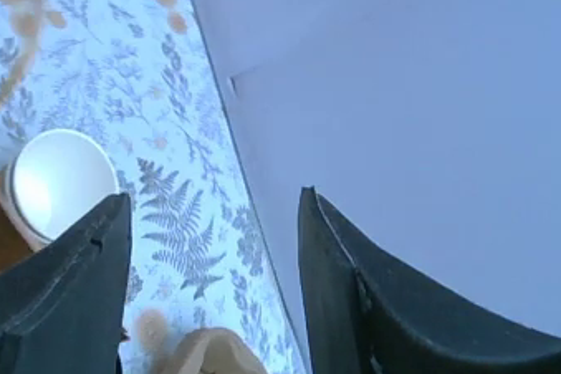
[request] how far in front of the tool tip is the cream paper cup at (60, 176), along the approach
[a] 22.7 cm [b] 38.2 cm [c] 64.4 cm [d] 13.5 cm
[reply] [a]
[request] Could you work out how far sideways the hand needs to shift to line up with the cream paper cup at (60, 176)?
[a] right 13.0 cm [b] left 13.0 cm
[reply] [b]
